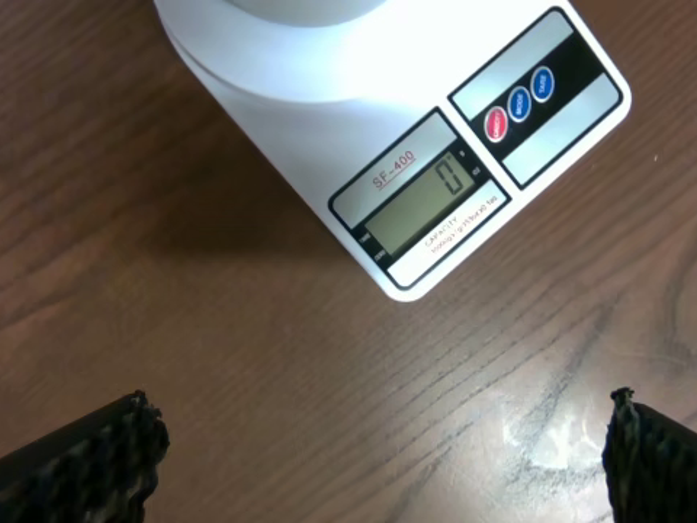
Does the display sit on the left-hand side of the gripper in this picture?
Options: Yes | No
No
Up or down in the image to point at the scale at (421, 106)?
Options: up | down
up
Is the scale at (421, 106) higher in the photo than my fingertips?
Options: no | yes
yes
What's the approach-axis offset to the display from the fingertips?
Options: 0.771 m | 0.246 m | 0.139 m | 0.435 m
0.139 m
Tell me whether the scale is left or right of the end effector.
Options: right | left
right
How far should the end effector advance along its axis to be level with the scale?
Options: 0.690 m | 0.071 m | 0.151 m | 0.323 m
0.151 m
